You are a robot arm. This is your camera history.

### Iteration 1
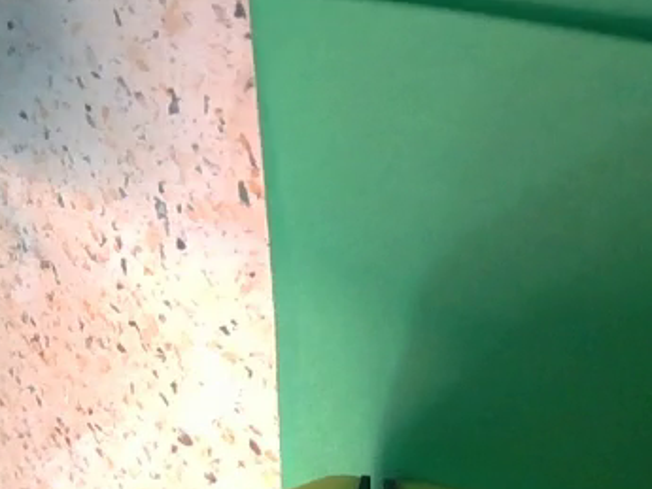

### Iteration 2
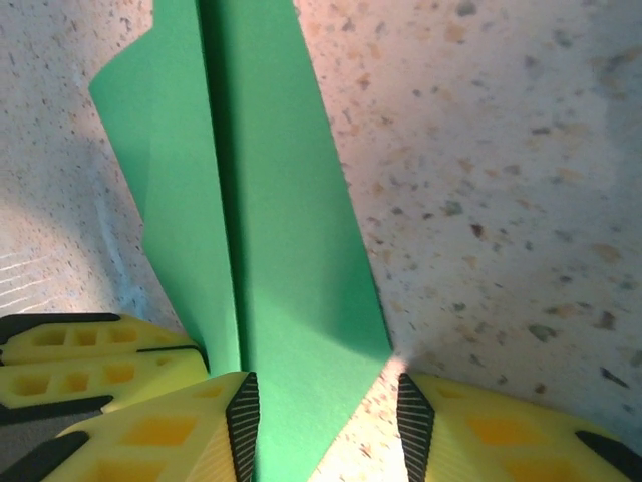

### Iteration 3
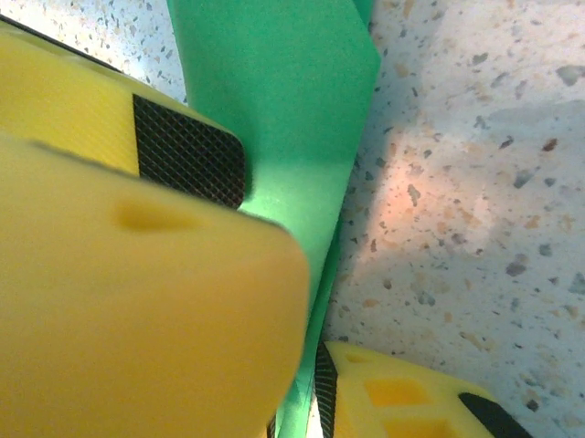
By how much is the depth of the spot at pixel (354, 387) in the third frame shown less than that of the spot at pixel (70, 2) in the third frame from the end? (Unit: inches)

2.0 inches

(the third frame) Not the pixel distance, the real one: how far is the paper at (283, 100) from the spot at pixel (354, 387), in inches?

2.3 inches

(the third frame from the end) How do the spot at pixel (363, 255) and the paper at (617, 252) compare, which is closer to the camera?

the paper at (617, 252)

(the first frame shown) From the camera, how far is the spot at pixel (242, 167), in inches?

3.8 inches

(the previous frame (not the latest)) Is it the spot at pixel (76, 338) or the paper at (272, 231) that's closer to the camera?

the paper at (272, 231)

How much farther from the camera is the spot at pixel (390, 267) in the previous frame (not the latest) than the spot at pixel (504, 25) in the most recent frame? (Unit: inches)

0.8 inches

